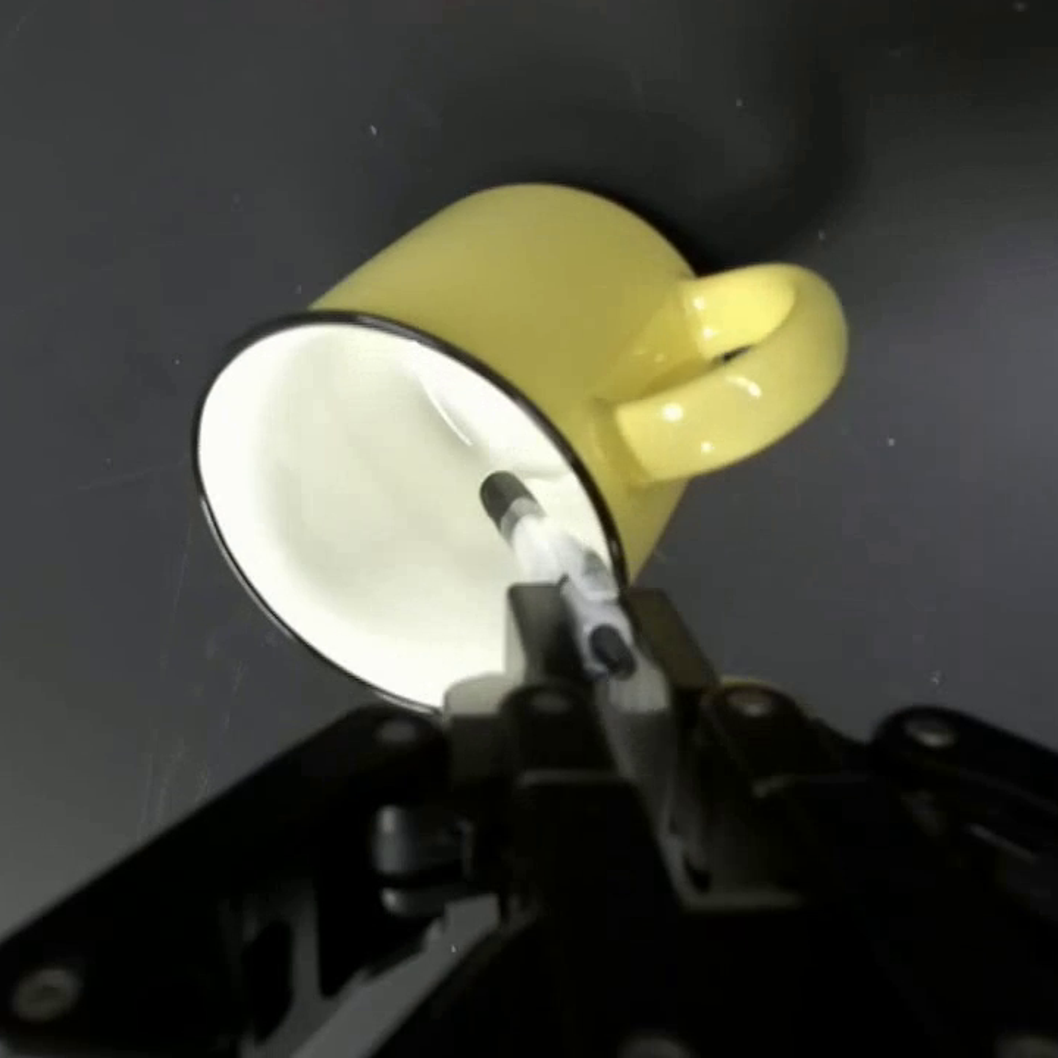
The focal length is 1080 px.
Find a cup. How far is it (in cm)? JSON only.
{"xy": [529, 350], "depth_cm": 17.7}
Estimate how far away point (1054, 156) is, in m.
0.196
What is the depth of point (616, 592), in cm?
16.2
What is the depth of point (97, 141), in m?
0.305
